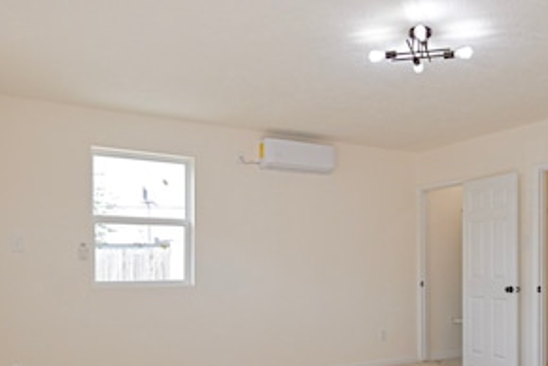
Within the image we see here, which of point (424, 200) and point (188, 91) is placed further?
point (424, 200)

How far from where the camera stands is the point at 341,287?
568 cm

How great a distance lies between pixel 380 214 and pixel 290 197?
1.15 m

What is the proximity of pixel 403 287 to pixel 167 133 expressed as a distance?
305 cm

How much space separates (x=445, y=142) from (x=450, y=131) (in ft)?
1.63

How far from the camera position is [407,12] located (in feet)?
9.34

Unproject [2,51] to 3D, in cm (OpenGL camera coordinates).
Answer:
(-159, 75, -370)

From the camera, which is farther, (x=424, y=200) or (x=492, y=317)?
(x=424, y=200)

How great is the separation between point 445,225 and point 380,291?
48.7 inches

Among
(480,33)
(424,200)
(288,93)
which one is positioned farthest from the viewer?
(424,200)

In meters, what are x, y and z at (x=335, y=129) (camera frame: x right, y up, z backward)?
(0.61, 0.50, -5.29)

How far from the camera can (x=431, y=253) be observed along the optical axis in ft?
20.5

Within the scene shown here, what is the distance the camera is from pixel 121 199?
16.3ft

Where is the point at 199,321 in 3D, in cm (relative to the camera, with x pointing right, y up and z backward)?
(-66, -129, -499)

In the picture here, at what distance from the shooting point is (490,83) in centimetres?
383

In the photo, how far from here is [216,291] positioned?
5.10 meters

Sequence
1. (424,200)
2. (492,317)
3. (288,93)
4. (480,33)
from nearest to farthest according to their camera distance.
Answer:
(480,33) < (288,93) < (492,317) < (424,200)

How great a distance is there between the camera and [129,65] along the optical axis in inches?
150

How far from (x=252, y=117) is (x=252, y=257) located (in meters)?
1.32

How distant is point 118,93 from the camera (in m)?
4.44

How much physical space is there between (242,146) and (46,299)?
214cm

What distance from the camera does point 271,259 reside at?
538 centimetres
